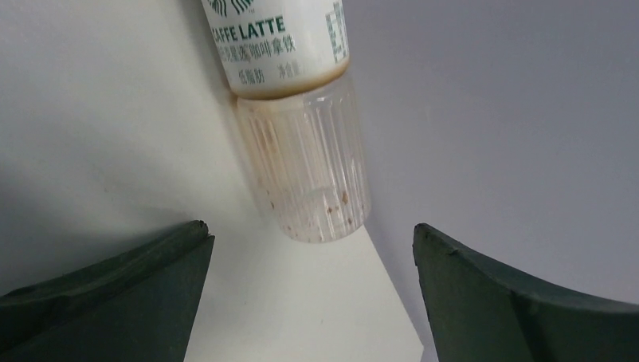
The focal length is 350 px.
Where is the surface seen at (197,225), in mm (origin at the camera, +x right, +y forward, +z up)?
(-48, 135, -17)

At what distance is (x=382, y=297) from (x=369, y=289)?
49mm

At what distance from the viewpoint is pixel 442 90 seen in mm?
181

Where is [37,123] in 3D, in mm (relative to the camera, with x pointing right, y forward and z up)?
(-80, 98, 16)

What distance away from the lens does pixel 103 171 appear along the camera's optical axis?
11.5 centimetres

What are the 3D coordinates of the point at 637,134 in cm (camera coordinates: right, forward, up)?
(14.5, 15.5, 2.1)

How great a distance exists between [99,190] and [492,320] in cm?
12.2

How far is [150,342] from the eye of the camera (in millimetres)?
97

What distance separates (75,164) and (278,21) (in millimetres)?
81

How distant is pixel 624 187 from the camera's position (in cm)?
18.0

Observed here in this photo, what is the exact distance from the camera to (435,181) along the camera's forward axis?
0.241 metres

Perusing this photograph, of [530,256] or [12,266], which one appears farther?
[530,256]

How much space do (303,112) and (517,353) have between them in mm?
103

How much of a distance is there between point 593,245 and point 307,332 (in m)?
0.203

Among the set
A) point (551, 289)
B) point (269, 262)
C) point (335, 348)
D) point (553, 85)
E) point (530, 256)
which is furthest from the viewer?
point (335, 348)

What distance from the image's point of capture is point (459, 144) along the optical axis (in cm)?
20.5

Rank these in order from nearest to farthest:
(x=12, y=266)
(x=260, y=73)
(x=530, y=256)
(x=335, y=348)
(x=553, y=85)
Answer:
(x=12, y=266), (x=260, y=73), (x=553, y=85), (x=530, y=256), (x=335, y=348)

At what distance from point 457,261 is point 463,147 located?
12.6 centimetres

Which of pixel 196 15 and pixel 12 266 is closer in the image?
pixel 12 266

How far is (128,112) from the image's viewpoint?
12.0 centimetres

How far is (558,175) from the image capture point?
192 mm

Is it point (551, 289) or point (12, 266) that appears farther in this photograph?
point (12, 266)

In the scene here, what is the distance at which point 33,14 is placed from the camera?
0.311 feet
